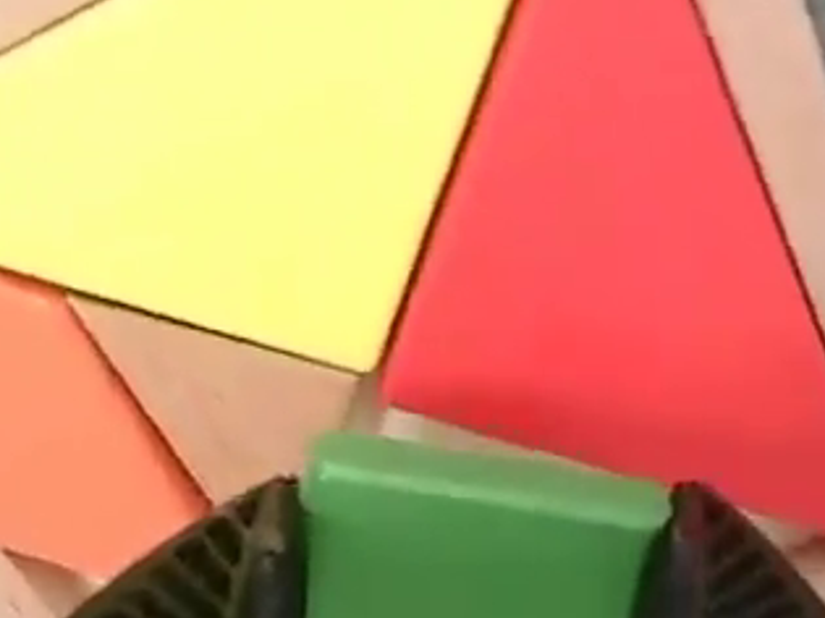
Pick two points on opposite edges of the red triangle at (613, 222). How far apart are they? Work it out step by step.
Real size ≈ 4.3 cm
Edge pixels: (402, 305), (755, 167)
Size in the image = sqrt((755 - 402)^2 + (305 - 167)^2) = 379 px
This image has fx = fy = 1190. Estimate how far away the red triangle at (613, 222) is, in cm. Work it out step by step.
Depth = focal length * real size / size in the image = 1190 * 4.3 / 379 = 13.5 cm
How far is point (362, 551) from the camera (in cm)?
12.1
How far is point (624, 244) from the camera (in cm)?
13.6
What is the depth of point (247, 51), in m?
0.124
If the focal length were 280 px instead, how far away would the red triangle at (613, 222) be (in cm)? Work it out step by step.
Depth = focal length * real size / size in the image = 280 * 4.3 / 379 = 3.2 cm
